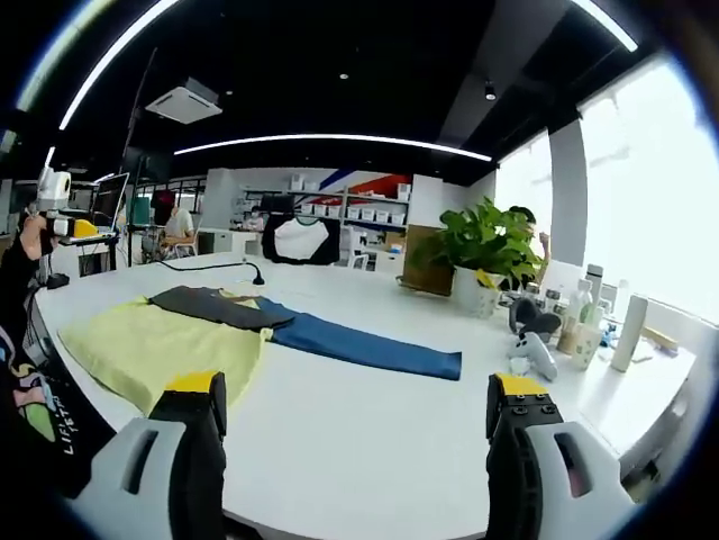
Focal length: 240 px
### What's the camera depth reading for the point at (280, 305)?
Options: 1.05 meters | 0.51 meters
0.51 meters

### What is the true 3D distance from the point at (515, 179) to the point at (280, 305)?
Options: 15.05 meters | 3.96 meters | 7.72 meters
3.96 meters

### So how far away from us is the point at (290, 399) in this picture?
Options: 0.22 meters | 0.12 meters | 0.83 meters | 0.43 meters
0.22 meters

